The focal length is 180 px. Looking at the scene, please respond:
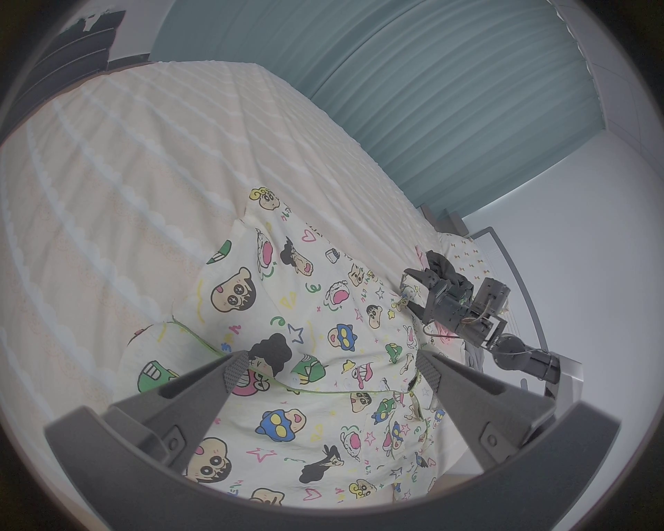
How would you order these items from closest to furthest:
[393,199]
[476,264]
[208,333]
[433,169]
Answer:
1. [208,333]
2. [393,199]
3. [476,264]
4. [433,169]

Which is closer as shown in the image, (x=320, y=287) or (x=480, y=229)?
(x=320, y=287)

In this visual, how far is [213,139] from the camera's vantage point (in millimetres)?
239

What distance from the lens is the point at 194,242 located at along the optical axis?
169 mm

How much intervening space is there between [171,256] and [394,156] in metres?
1.51

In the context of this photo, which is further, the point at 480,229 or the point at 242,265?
the point at 480,229

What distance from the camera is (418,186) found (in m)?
1.38

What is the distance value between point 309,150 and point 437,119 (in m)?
1.19

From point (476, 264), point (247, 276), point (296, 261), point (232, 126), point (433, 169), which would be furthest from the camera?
point (433, 169)

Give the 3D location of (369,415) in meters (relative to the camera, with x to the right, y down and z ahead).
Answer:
(0.058, 0.223, 0.217)

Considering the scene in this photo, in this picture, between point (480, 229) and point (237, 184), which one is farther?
point (480, 229)

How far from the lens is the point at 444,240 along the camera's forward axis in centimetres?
118.4

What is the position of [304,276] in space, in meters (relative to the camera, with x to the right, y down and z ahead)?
(-0.037, 0.015, 0.240)

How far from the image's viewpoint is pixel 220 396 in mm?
63

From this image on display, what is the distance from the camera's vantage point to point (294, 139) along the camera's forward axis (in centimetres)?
43.3

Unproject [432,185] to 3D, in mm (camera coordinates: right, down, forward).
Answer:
(875, -692, 1342)

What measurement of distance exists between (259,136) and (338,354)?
0.45 meters

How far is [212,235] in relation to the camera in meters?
0.18

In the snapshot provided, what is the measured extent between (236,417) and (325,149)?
682 millimetres

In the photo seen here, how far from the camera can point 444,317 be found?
1.032ft

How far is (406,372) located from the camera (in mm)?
308

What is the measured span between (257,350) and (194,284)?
9.1cm

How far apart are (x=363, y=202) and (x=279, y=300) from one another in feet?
1.48
